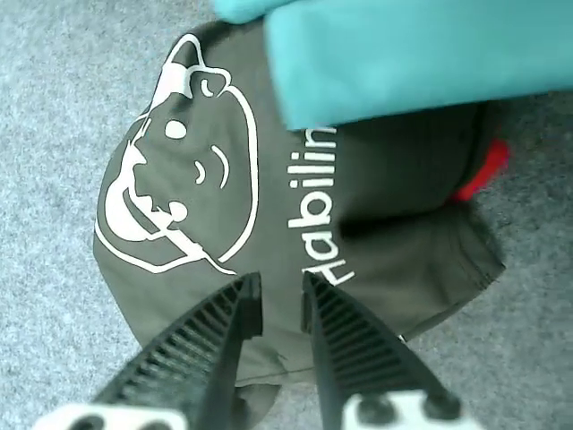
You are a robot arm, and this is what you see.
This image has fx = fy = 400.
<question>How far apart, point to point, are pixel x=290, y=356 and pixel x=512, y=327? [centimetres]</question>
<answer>Approx. 13.5 centimetres.</answer>
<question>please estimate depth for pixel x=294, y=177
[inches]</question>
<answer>Approx. 7.1 inches.</answer>
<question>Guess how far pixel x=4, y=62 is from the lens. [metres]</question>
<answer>Approx. 0.323 metres.</answer>
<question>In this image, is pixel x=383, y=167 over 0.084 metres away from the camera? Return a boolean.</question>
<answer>True</answer>
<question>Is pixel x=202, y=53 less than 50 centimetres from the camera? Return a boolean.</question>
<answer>True</answer>
